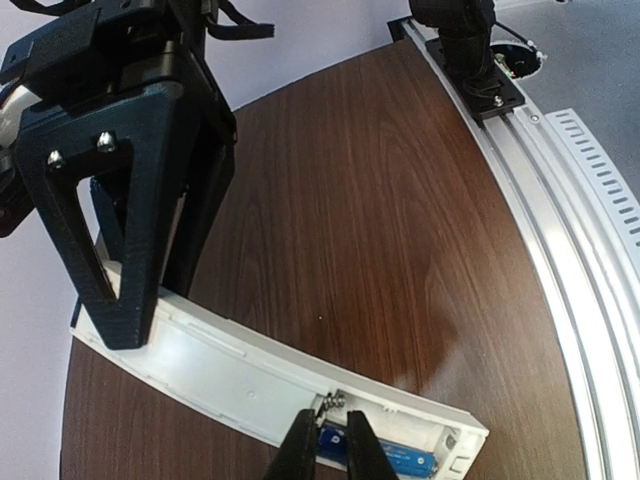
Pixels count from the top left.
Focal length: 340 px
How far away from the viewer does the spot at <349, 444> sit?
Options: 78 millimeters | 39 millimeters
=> 78 millimeters
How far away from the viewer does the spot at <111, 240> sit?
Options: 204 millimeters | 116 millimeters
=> 116 millimeters
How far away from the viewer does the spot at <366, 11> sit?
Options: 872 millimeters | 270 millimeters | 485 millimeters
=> 485 millimeters
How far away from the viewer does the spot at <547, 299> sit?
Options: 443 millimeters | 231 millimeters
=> 231 millimeters
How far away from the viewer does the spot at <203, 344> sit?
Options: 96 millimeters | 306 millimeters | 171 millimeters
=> 96 millimeters
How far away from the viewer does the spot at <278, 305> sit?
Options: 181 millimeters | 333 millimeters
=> 333 millimeters
